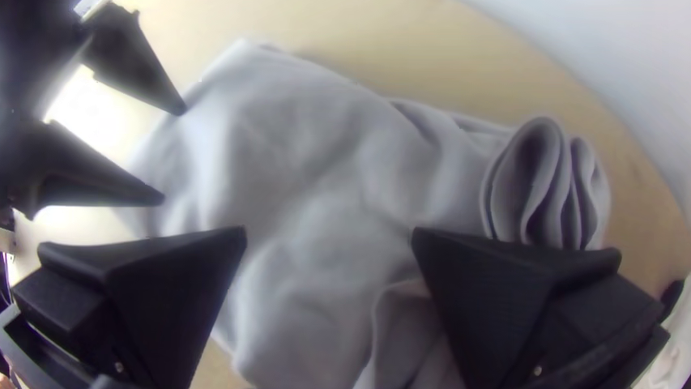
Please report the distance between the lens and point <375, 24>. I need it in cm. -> about 22.4 cm
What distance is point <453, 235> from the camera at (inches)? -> about 3.4 in
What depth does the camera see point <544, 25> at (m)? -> about 0.243 m
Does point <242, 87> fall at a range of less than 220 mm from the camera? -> yes
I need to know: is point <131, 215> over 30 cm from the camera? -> no
